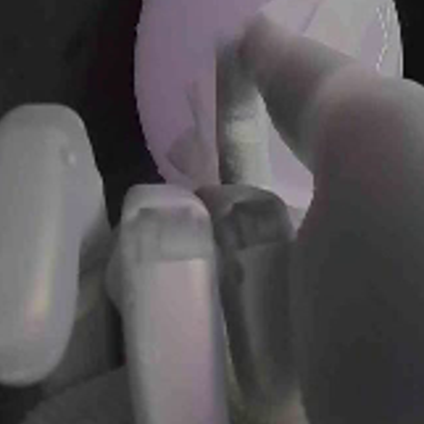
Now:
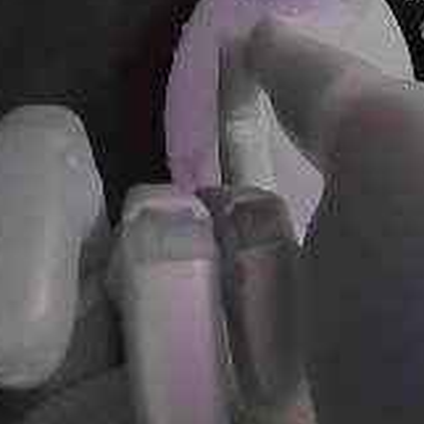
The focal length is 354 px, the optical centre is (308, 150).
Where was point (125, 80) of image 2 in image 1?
[82, 54]
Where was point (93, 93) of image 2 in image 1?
[49, 73]
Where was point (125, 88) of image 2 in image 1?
[83, 62]
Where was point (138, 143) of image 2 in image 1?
[105, 117]
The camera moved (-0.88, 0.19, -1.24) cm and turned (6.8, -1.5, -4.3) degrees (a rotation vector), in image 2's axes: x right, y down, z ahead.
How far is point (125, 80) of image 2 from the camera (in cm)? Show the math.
In image 1: (82, 54)
Lens distortion: too large to triangulate
Estimated depth ≈ 17.6 cm
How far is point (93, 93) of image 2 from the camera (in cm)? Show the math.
In image 1: (49, 73)
Lens distortion: too large to triangulate
Estimated depth ≈ 15.7 cm
